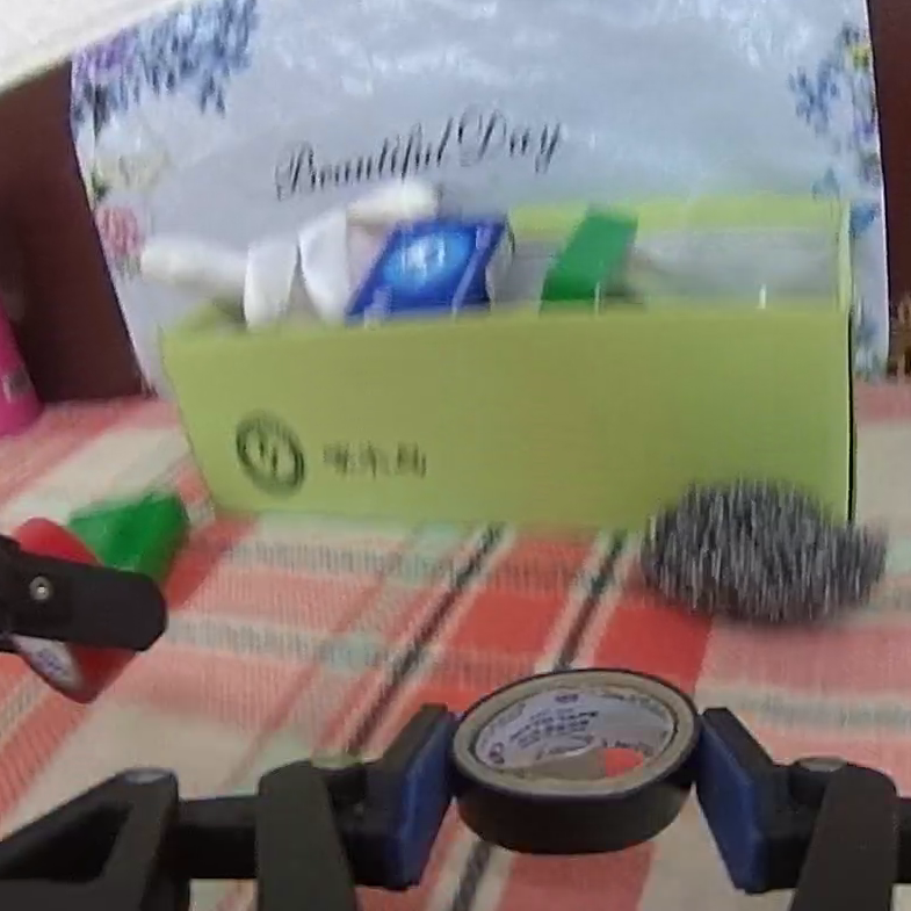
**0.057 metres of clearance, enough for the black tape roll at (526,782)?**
yes

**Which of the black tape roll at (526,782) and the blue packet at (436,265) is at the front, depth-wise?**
I'd say the black tape roll.

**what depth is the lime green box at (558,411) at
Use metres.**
Its depth is about 0.295 metres.

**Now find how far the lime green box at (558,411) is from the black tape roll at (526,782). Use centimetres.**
Looks like 19.1 centimetres.

